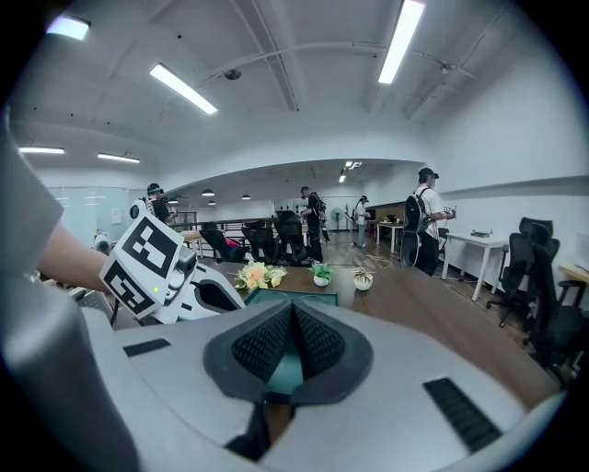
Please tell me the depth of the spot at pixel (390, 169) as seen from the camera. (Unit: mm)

About 3699 millimeters.

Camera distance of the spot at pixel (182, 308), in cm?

About 12 centimeters.

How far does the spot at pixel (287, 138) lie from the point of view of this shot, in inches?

About 102 inches.

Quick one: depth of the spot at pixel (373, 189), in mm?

About 4954 millimeters.

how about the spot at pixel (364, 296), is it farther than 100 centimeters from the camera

No.

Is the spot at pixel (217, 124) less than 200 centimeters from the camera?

No.

